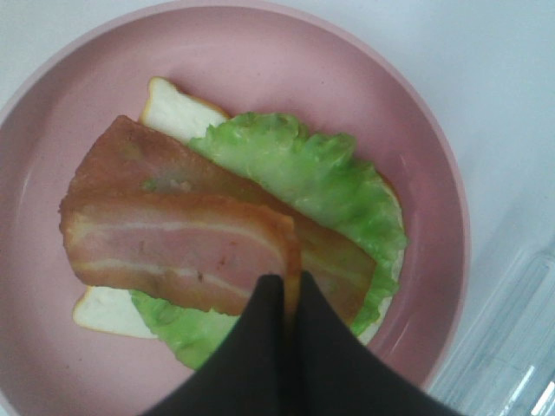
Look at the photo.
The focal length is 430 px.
[request] Check whether the surface at (414, 249) lies at a greater depth than the surface at (114, 27). Write 1 for yes and 0 for no.
[reply] 1
[request] Depth ordering question: the surface at (32, 19) in front of the surface at (249, 342) relative to the camera? Write 1 for yes and 0 for no.
[reply] 0
[request] The surface at (114, 27) from the surface at (249, 342), distance?
[reply] 13.1 centimetres
[request] Which is closer: the surface at (380, 33), the surface at (203, 328)?
[reply] the surface at (203, 328)
